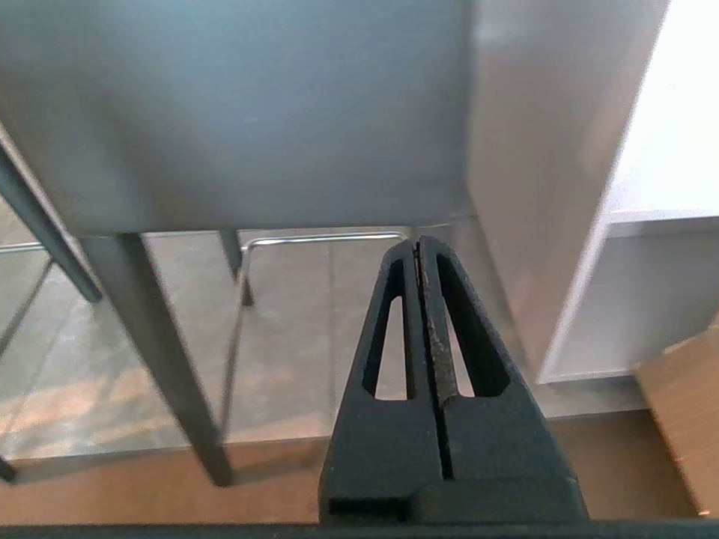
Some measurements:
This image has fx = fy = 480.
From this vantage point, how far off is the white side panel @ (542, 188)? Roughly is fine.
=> 713 millimeters
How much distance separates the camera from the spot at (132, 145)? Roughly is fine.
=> 389 millimeters
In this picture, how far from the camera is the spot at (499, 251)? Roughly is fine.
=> 981 millimeters
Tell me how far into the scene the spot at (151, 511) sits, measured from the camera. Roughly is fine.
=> 786 millimeters
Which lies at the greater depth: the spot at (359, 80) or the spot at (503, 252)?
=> the spot at (503, 252)
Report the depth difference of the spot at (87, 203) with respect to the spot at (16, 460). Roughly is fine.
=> -433 millimeters
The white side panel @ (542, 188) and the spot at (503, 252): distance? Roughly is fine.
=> 248 millimeters
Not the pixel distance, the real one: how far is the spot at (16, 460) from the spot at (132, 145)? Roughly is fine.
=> 773 millimeters
